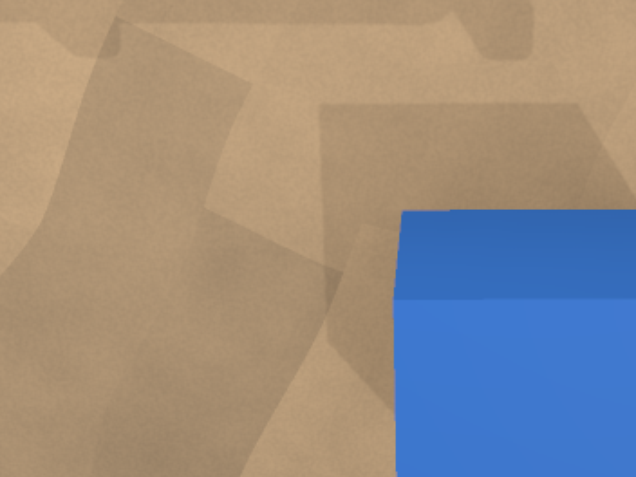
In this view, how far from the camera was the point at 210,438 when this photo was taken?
23.2 centimetres

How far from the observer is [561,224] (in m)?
0.201

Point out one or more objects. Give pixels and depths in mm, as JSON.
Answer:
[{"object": "cube", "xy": [539, 385], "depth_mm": 172}]

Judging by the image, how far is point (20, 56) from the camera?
8.29 inches

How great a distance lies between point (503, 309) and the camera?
0.169 m

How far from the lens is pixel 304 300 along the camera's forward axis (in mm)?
221

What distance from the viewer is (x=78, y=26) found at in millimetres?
208

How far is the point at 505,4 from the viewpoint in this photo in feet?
0.651

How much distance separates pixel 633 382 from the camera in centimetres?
17.0
